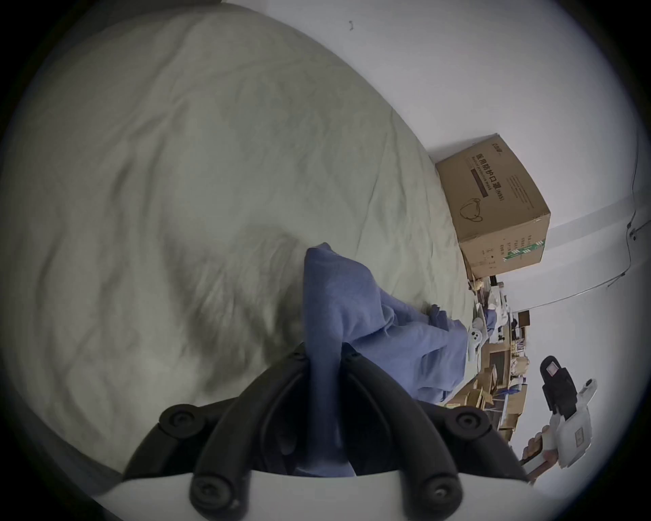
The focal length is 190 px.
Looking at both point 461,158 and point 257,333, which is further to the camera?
point 461,158

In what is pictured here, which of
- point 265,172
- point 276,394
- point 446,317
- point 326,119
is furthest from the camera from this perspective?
point 446,317

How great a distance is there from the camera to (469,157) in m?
0.811

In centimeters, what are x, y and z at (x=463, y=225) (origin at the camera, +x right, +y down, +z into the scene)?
(65.5, -16.9, 75.8)

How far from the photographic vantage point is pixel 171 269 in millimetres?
95

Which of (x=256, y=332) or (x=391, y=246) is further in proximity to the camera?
(x=391, y=246)

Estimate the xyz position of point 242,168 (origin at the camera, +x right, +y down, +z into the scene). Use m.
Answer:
(-0.071, -0.080, 0.144)

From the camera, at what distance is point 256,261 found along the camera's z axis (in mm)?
137

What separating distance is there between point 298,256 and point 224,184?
87 mm

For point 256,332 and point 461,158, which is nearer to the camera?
point 256,332

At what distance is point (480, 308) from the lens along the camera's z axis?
73.6 cm

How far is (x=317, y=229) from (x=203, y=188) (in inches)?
4.31

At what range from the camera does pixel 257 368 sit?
4.59 inches

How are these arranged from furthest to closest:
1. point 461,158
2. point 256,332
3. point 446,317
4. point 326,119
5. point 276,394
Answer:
point 461,158, point 446,317, point 326,119, point 256,332, point 276,394

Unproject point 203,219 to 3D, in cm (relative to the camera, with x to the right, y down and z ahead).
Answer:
(-8.6, -2.9, 11.6)

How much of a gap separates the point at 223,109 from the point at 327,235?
0.175 meters

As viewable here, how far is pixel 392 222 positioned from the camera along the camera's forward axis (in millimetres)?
295

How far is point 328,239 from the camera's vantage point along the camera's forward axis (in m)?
0.191

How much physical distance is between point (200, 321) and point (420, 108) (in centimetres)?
118.4

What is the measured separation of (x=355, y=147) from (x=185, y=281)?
0.306m

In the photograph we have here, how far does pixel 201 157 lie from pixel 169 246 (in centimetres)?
7.8

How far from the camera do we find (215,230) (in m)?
0.121

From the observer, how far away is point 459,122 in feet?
2.327
